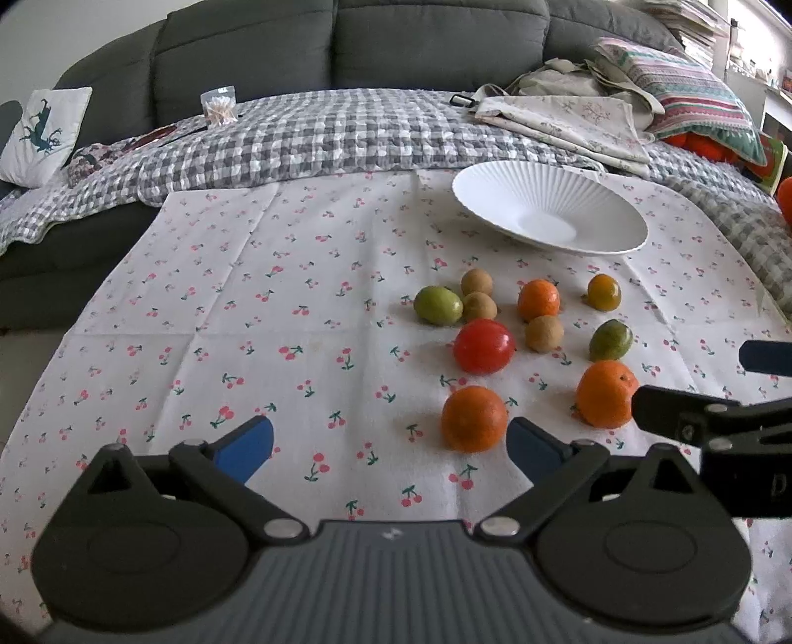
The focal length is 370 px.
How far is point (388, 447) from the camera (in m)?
0.20
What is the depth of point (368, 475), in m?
0.19
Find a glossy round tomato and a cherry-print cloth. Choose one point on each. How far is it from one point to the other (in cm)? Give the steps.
Glossy round tomato: pixel (485, 343), depth ≈ 22.0 cm
Cherry-print cloth: pixel (271, 300), depth ≈ 29.7 cm
Difference in the image plane ≈ 16.1 cm
Depth difference = 29.7 − 22.0 = 7.7 cm
Distance = √(difference in the image plane² + depth difference²) = √(16.1² + 7.7²) = 17.8 cm
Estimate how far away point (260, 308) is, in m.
0.29
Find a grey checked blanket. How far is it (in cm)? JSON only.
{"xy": [303, 135], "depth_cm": 46.9}
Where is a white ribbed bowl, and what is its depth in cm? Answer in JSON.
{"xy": [548, 206], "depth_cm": 38.1}
